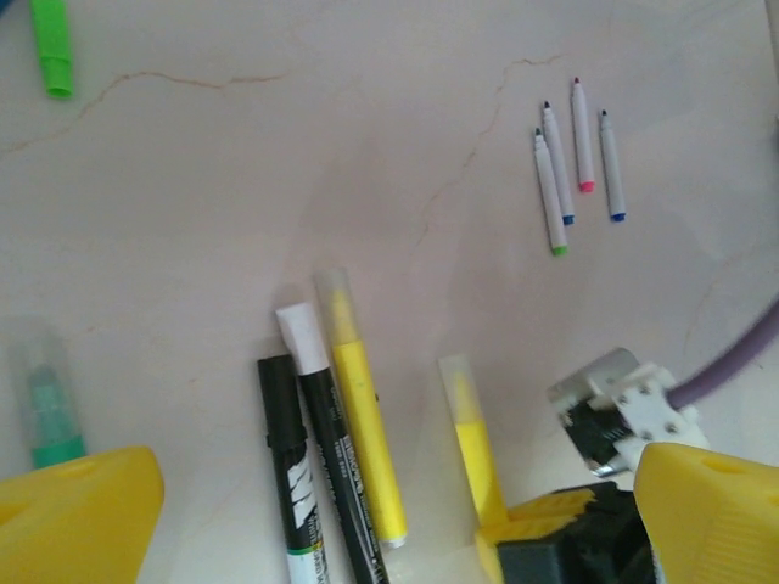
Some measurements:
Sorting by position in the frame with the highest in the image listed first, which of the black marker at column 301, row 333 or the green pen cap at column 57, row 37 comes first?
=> The green pen cap.
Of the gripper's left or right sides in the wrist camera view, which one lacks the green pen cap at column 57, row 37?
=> Right.
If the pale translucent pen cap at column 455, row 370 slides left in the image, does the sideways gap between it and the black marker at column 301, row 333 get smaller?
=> Yes.
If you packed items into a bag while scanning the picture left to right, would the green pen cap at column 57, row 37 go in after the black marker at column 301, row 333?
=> No.
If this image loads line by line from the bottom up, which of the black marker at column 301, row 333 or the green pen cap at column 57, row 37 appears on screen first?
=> The black marker.
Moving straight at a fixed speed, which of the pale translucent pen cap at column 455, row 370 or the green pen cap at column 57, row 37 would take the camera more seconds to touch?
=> The pale translucent pen cap.
